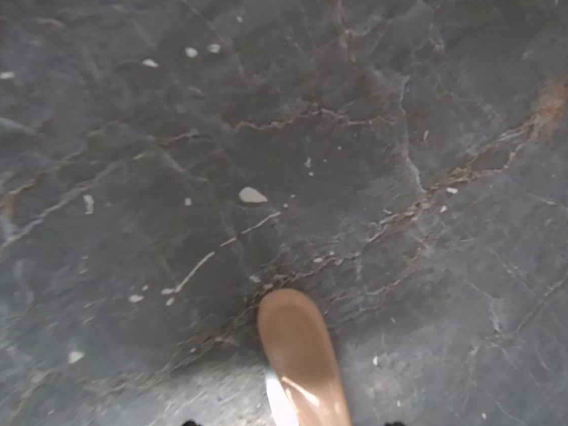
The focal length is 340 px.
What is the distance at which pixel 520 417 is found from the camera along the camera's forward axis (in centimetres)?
13.3

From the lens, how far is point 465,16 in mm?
125

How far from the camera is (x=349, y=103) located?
12.1cm

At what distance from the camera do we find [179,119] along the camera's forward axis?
0.11 metres

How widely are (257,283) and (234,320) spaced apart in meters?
0.01

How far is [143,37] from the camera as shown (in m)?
0.11

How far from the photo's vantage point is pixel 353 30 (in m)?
0.12

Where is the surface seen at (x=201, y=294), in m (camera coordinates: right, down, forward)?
(-0.028, 0.027, 0.116)

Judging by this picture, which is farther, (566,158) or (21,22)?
(566,158)

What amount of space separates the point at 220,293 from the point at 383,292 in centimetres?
6.0

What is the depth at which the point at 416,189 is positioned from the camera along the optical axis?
0.12 meters

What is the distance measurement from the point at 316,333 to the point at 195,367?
4.4 centimetres

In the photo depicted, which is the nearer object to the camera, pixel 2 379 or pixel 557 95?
pixel 2 379

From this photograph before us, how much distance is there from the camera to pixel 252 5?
116 mm

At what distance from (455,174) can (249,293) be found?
8.7 centimetres

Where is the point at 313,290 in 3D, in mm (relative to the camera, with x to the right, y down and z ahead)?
(11, 27, 121)

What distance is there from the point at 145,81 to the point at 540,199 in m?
0.15

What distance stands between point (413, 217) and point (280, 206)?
0.164 feet

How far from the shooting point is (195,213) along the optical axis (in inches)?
4.54

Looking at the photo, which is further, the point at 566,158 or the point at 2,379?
the point at 566,158

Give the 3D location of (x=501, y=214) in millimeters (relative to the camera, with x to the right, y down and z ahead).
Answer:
(85, 1, 129)
